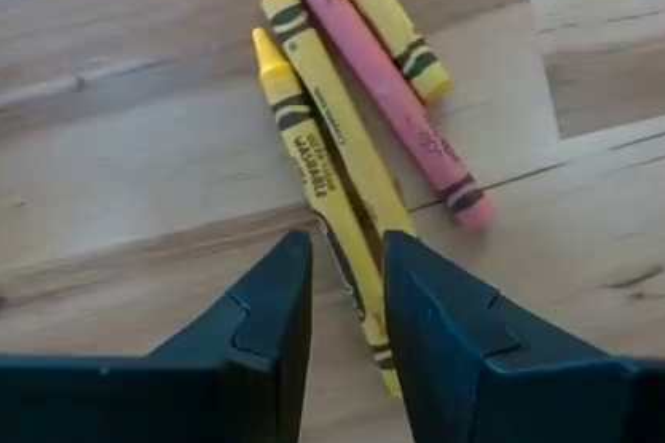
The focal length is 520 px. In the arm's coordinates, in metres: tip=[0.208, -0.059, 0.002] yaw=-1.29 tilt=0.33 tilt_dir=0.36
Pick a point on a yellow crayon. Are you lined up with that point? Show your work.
Yellow crayon: pixel (314, 168)
Spot straight below the gripper: (350, 249)
Offset right in the picture ≈ -0.008 m
Offset up in the picture ≈ 0.019 m
Picture right, in the arm's axes = (cos(yaw), sin(yaw)) = (cos(-1.29), sin(-1.29)) = (0.277, -0.961)
Picture up, in the arm's axes = (-sin(yaw), cos(yaw)) = (0.961, 0.277)
Move = offset right · picture right + offset up · picture up = -0.008 · (0.277, -0.961) + 0.019 · (0.961, 0.277) = (0.016, 0.013) m
Goal = tip + move = (0.208, -0.059) + (0.016, 0.013) = (0.224, -0.046) m
Distance to move = √(0.016² + 0.013²) = 0.021 m
Lined up (within 0.02 m)? 0.021 ≥ 0.02, so no
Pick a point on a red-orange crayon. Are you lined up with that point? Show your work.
Red-orange crayon: pixel (377, 93)
Spot straight below the gripper: (350, 249)
Offset right in the picture ≈ 0.006 m
Offset up in the picture ≈ 0.036 m
Picture right, in the arm's axes = (cos(yaw), sin(yaw)) = (cos(-1.29), sin(-1.29)) = (0.277, -0.961)
Picture up, in the arm's axes = (-sin(yaw), cos(yaw)) = (0.961, 0.277)
Move = offset right · picture right + offset up · picture up = 0.006 · (0.277, -0.961) + 0.036 · (0.961, 0.277) = (0.036, 0.004) m
Goal = tip + move = (0.208, -0.059) + (0.036, 0.004) = (0.244, -0.055) m
Distance to move = √(0.036² + 0.004²) = 0.036 m
Lined up (within 0.02 m)? 0.036 ≥ 0.02, so no
